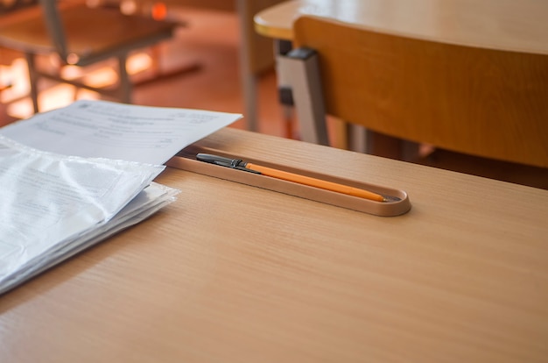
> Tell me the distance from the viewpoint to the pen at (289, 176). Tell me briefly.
About 80.3 cm from the camera.
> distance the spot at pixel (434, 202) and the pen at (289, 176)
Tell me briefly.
roughly 10.8 cm
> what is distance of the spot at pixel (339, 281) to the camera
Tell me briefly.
70.3 cm from the camera.
